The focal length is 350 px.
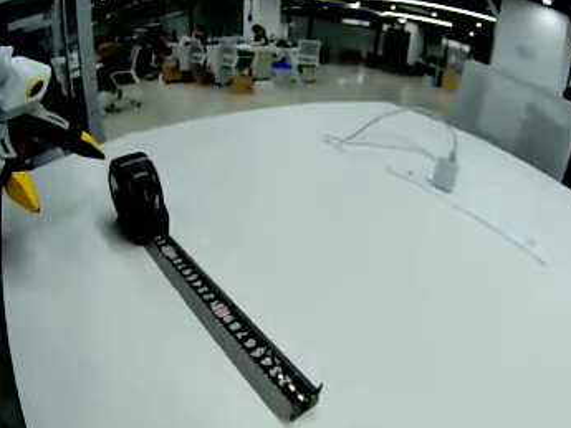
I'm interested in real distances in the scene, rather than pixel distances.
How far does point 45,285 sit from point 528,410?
46.0cm

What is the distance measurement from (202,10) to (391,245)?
5.572 meters

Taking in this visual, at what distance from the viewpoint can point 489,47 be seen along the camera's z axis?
428.2 centimetres

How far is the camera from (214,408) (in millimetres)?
197

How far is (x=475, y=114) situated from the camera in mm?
1073

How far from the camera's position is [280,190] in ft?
1.537

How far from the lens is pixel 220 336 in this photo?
0.796 ft

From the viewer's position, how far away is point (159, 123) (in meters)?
3.077

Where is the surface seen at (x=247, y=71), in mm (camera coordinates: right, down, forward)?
(-456, -1876, 4285)

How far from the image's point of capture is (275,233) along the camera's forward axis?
0.378m

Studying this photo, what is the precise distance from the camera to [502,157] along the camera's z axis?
842mm

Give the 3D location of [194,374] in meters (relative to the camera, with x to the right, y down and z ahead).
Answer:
(-0.064, 0.110, 0.219)

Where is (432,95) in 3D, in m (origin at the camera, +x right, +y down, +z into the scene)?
(2.281, -1.987, 4.996)

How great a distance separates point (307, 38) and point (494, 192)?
5.551 meters

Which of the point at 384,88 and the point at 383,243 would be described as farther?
the point at 384,88

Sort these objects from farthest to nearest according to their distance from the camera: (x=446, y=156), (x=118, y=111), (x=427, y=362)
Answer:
(x=118, y=111) → (x=446, y=156) → (x=427, y=362)

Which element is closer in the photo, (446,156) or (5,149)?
(5,149)

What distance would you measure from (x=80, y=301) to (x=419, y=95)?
5.509m

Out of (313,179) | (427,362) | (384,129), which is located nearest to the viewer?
(427,362)

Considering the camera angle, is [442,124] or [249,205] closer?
[249,205]

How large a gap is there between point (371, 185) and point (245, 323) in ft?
1.093

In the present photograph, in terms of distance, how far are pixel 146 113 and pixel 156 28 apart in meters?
2.049

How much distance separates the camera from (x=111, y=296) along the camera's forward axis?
0.277 m
